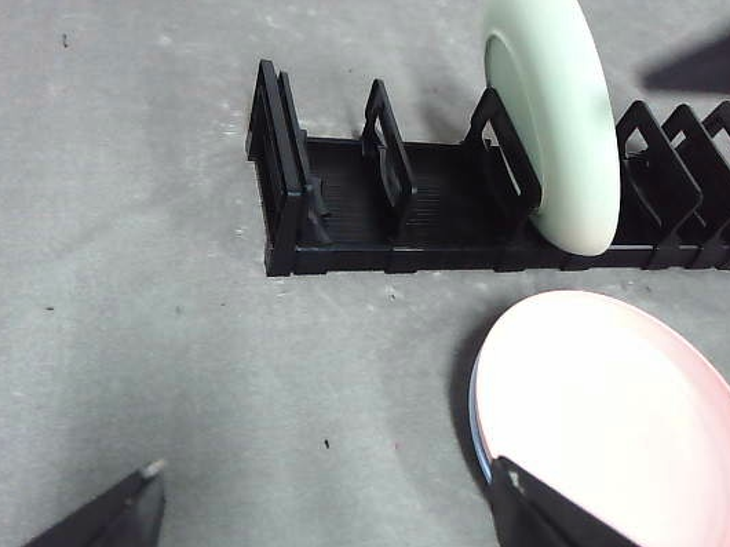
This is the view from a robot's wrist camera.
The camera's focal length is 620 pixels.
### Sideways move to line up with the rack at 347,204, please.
Right 1.3 centimetres

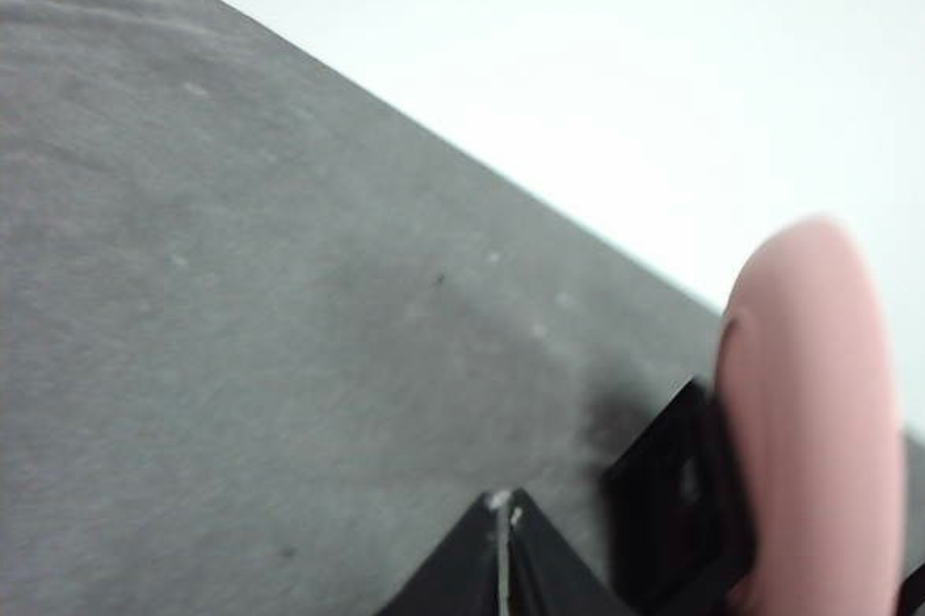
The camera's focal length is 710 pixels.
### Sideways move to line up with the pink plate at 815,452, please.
Right 9.7 centimetres

